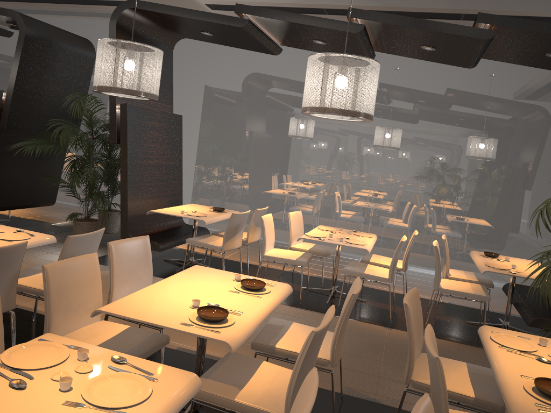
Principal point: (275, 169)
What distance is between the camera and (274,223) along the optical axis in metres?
8.26

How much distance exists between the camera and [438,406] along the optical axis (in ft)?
6.64

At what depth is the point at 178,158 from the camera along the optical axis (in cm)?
687

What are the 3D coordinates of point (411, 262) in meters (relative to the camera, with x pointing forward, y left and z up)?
(7.62, -2.18, -1.49)

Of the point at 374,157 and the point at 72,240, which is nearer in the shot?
the point at 72,240

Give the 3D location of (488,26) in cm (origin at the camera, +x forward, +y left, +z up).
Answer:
(460, -206, 138)

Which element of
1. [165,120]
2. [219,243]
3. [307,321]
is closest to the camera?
[307,321]

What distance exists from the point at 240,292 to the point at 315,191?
5154 millimetres

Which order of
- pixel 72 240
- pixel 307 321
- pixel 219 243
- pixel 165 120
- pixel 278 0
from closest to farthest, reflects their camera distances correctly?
pixel 72 240 < pixel 307 321 < pixel 219 243 < pixel 165 120 < pixel 278 0

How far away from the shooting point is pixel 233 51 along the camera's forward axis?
27.7ft

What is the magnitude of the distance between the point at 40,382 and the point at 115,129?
14.2 ft

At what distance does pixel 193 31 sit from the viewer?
20.6 ft

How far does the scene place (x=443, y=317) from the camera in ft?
17.6

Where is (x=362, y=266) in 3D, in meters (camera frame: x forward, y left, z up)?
(5.30, -0.97, -1.09)

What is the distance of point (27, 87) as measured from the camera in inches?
249

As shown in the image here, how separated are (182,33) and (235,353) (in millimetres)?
4977

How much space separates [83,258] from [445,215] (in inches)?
236

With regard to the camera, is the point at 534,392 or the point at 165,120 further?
the point at 165,120

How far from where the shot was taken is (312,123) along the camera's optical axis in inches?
317

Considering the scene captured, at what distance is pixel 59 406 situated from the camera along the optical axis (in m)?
1.57

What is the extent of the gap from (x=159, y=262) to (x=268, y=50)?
314 cm

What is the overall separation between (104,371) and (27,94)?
554cm
